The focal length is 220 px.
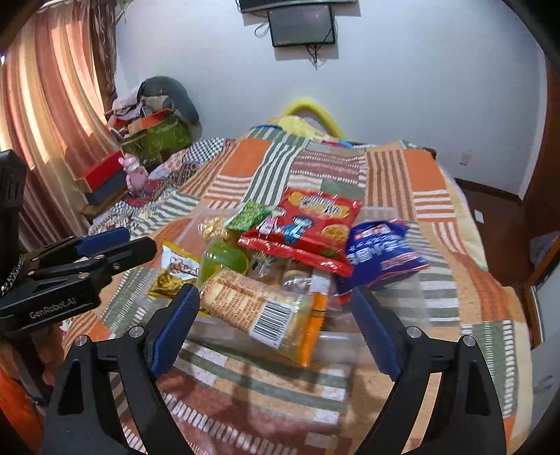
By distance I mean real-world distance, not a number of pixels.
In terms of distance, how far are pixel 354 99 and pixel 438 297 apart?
139.7cm

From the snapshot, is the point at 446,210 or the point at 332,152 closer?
the point at 446,210

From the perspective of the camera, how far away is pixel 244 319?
129 mm

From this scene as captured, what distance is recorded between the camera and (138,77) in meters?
1.296

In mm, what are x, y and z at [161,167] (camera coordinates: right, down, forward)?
(-637, -368, 1076)

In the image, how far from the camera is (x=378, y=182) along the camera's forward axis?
494 millimetres

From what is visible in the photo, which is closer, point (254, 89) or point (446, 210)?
point (446, 210)

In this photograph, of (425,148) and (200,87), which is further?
(200,87)

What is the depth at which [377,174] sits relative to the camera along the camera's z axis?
0.508 metres

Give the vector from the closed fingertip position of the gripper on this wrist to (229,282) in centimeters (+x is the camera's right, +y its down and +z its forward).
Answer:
(-3.3, 0.0, 2.0)

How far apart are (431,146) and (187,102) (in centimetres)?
186.0

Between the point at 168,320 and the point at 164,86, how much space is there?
1815 mm

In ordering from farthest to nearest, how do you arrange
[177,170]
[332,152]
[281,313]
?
1. [177,170]
2. [332,152]
3. [281,313]

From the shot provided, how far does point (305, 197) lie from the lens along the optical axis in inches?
8.94

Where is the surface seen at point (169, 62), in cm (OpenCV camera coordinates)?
(-83.7, -136.6, 118.6)

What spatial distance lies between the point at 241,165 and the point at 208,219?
15.75 inches

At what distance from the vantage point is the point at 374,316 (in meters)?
0.081

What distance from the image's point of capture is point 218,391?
0.159m

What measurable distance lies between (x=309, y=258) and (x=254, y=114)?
155.3 cm

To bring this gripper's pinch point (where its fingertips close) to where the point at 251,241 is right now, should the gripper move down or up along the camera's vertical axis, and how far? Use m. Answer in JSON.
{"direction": "up", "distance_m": 0.029}

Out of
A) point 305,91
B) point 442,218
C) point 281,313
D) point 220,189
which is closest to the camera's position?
point 281,313

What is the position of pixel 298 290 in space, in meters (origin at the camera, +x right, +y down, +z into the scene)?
(0.018, 0.045, 0.162)

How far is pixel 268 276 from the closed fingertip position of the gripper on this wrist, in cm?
6.6

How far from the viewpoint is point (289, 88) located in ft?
4.017

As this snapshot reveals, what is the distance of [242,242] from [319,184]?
0.379 m

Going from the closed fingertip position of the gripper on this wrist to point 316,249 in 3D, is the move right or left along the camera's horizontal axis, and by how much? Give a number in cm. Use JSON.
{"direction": "right", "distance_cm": 3.1}

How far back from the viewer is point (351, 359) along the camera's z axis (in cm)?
16.2
